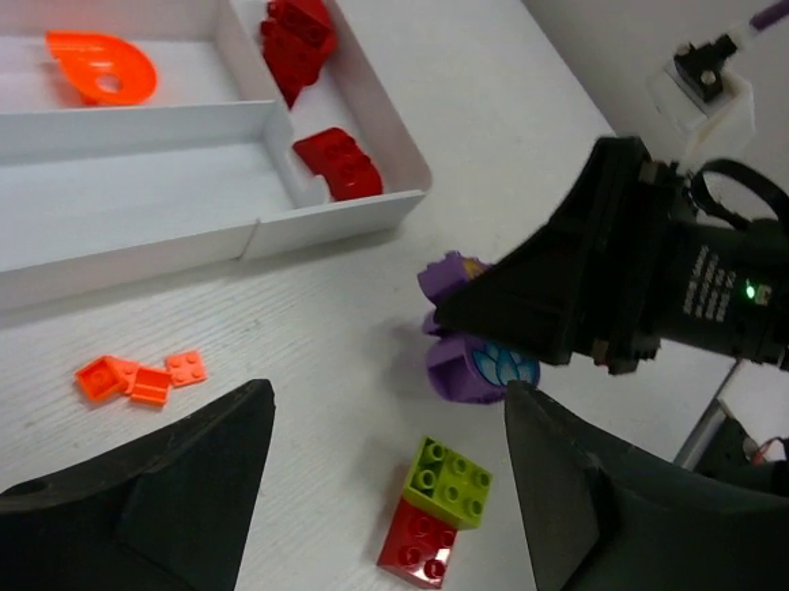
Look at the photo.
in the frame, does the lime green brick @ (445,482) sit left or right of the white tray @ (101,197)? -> right
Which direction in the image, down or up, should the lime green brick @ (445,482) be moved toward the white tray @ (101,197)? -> up
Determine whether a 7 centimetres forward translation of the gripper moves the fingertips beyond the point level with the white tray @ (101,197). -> nope
